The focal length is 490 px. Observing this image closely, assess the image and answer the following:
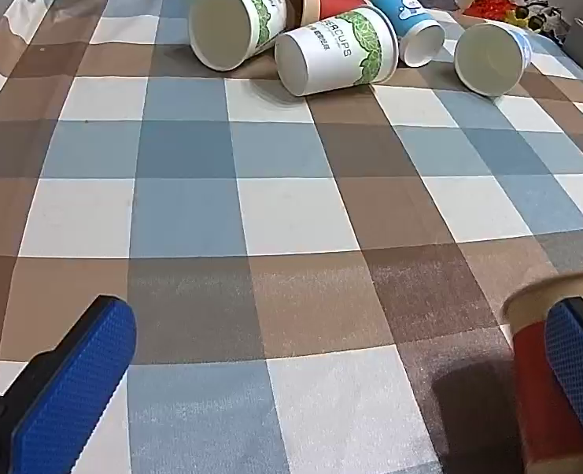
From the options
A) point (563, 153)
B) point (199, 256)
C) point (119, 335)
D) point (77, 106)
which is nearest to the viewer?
point (119, 335)

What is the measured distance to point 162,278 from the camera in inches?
9.37

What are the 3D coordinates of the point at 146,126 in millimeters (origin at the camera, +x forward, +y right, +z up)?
(320, -102, 74)

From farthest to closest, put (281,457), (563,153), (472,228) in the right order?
(563,153) > (472,228) > (281,457)

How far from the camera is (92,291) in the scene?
0.737 feet

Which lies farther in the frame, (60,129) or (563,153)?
(563,153)

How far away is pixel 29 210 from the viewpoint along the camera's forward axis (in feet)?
0.824

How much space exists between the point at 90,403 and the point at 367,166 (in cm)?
26.5

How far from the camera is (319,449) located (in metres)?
0.190

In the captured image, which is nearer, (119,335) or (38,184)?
(119,335)

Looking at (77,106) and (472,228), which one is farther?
(77,106)

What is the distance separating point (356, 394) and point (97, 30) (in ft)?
1.294

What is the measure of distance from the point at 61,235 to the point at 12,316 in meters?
0.057

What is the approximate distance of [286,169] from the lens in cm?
30.9

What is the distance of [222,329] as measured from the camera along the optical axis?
224 mm

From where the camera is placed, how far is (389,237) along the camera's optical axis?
0.919 ft

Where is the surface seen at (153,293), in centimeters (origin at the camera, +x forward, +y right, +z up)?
(23.1, -6.8, -2.9)

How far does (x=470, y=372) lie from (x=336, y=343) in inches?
2.68

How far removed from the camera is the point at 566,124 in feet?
1.380

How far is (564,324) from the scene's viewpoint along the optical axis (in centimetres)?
9.6

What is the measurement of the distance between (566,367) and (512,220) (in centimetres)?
23.5

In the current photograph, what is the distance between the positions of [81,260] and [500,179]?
0.951ft

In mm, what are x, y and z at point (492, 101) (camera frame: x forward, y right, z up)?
(422, 191, 126)
